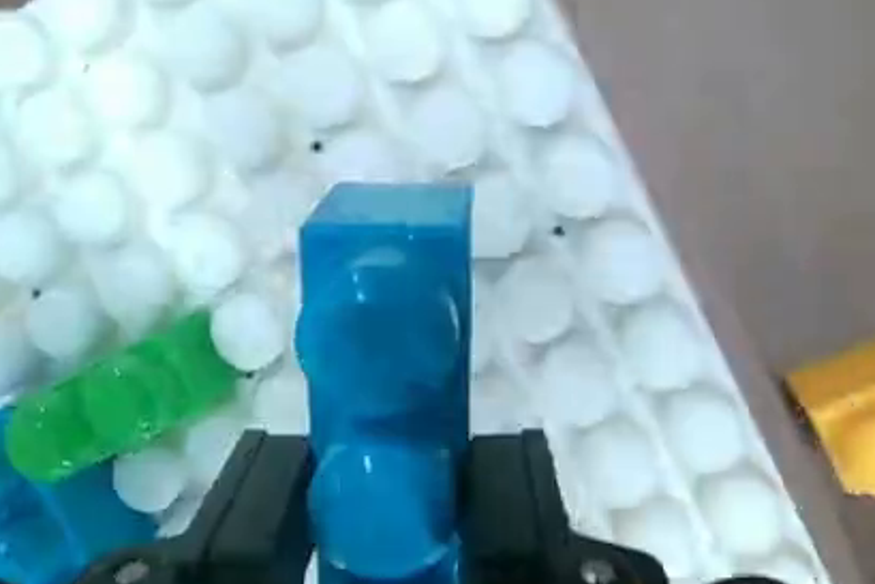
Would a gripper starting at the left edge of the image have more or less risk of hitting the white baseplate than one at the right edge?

more

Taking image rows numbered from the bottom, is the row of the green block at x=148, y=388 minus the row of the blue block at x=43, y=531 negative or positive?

positive

